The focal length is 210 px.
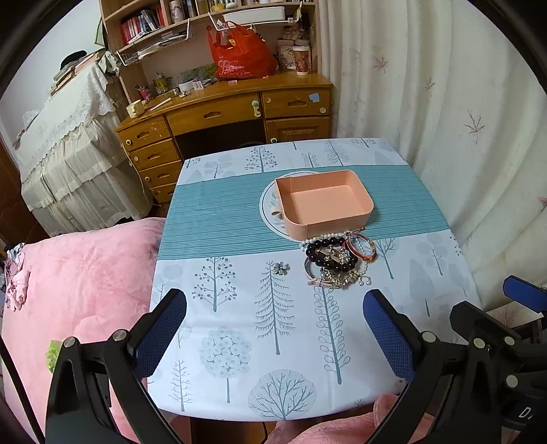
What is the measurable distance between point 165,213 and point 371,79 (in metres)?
1.413

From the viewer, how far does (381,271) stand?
1.110 ft

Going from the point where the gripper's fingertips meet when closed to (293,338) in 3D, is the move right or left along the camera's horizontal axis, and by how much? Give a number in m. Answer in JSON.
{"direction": "right", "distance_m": 0.032}

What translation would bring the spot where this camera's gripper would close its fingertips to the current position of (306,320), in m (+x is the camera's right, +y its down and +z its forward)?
(0.054, 0.106, 0.177)

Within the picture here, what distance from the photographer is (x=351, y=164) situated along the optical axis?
0.511m

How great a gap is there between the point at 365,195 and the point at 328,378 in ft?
1.125

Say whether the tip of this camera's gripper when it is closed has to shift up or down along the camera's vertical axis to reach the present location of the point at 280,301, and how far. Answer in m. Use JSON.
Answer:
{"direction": "down", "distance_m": 0.079}

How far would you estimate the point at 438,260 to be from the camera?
32.9 cm

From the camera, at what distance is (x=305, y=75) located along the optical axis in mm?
894

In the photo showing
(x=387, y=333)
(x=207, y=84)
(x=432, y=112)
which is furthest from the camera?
(x=207, y=84)

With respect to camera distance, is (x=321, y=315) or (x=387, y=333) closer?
(x=387, y=333)

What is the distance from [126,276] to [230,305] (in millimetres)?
435

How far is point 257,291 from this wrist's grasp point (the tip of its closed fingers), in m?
0.227

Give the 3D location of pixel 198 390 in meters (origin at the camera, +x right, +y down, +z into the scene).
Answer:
(-0.118, 0.254, 0.250)

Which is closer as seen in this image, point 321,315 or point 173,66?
point 321,315

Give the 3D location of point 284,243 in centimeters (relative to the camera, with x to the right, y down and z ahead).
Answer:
(2.3, 2.3, 39.5)

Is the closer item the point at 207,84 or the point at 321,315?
the point at 321,315

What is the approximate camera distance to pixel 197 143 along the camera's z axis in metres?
1.172

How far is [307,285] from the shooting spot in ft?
1.121

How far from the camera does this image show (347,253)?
0.355 meters

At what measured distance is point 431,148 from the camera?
14.90 inches

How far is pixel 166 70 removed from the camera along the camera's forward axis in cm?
100.5

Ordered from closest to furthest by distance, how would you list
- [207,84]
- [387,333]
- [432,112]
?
[387,333] → [432,112] → [207,84]

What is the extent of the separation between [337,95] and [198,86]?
0.747m

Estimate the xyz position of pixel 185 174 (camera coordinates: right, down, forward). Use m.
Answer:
(-0.253, -0.166, 0.559)

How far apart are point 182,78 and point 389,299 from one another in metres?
1.643

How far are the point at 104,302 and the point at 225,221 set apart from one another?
0.495 meters
